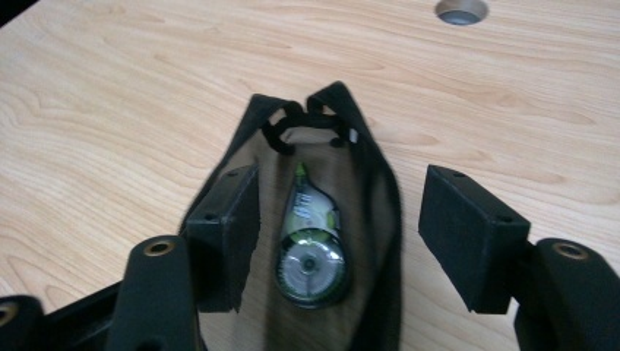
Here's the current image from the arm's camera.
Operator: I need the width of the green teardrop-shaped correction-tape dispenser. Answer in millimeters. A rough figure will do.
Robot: 37 mm wide.
